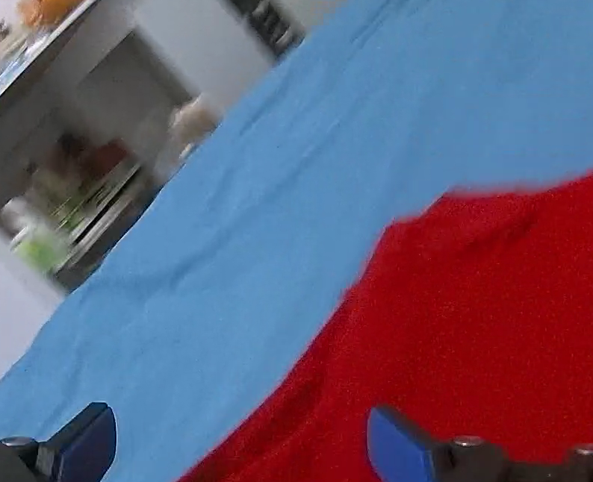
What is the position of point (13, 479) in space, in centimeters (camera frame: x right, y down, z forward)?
(-4.5, 3.8, 7.5)

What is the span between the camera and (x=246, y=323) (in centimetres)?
39.0

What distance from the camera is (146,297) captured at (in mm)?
541

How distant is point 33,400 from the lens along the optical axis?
0.522 meters

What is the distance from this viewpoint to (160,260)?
0.586 metres

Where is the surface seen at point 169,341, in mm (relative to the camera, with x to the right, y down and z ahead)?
(-104, 82, 441)

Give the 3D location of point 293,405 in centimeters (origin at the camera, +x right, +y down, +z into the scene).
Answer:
(-0.1, 7.1, 23.3)

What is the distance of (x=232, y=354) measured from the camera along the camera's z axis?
370mm

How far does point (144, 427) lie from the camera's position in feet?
1.194

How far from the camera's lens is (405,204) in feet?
1.243

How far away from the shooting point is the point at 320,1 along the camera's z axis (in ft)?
4.178

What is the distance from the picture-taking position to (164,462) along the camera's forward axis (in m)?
0.316

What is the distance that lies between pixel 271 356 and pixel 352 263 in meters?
0.081
